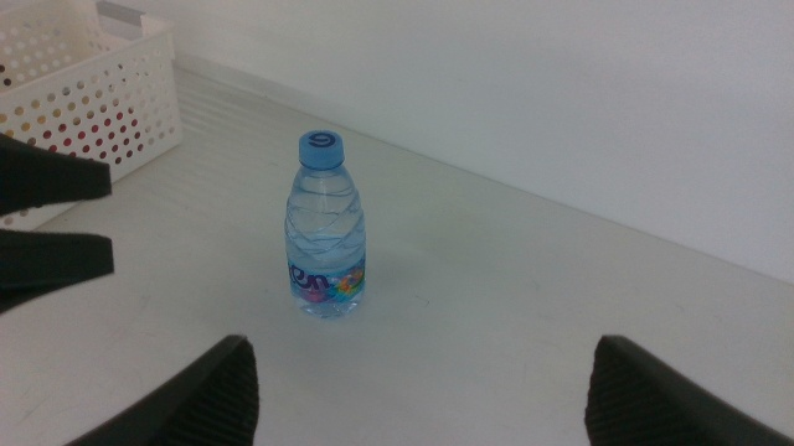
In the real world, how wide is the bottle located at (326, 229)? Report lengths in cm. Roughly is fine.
6 cm

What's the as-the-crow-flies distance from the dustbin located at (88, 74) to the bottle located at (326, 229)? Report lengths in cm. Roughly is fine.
31 cm

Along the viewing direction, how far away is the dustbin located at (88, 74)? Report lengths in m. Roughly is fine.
0.54 m

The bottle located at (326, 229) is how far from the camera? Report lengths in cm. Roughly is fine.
42 cm

